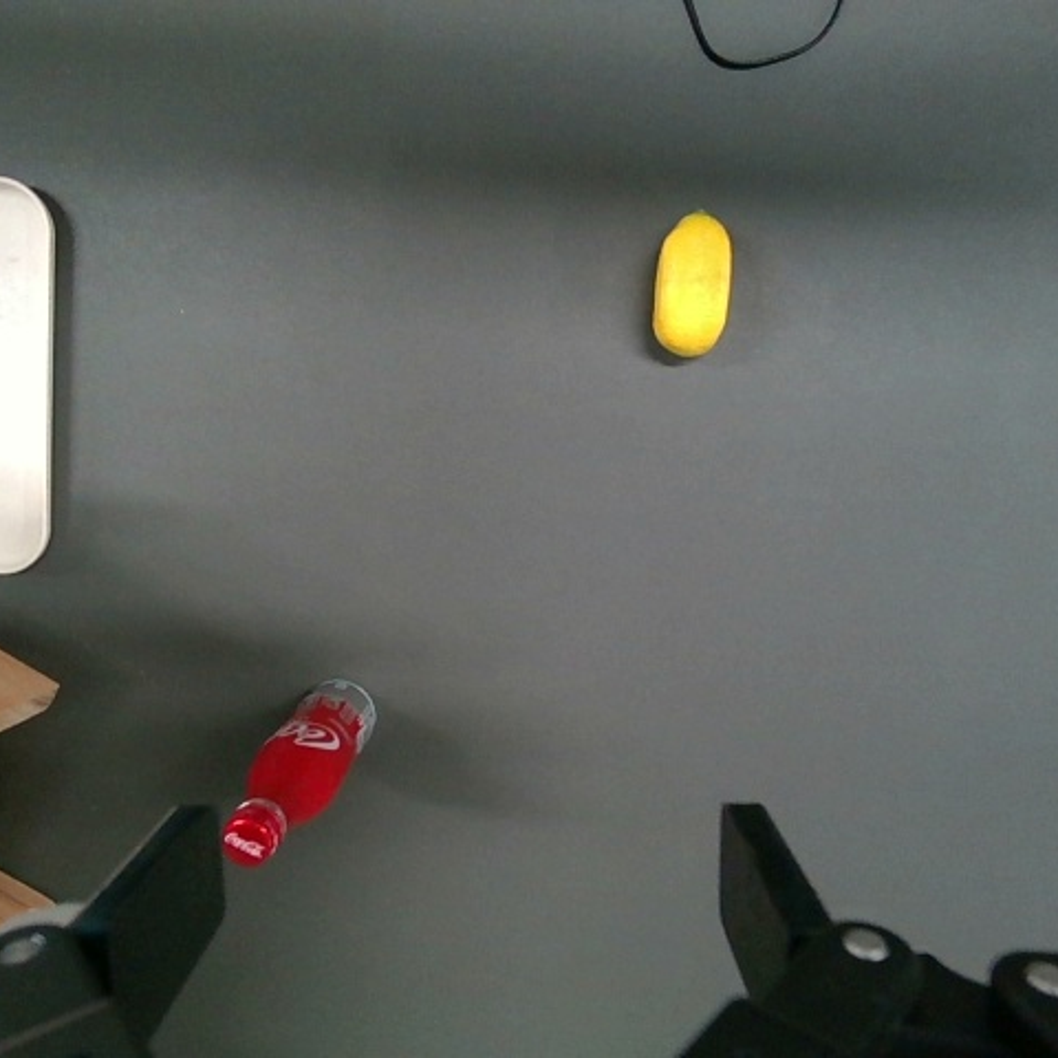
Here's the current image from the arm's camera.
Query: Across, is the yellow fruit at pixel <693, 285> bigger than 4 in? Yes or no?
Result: No
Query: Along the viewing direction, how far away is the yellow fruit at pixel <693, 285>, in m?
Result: 0.518 m
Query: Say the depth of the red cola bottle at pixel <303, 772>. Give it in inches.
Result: 19.1 in
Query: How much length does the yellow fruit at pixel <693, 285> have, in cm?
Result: 9.2 cm
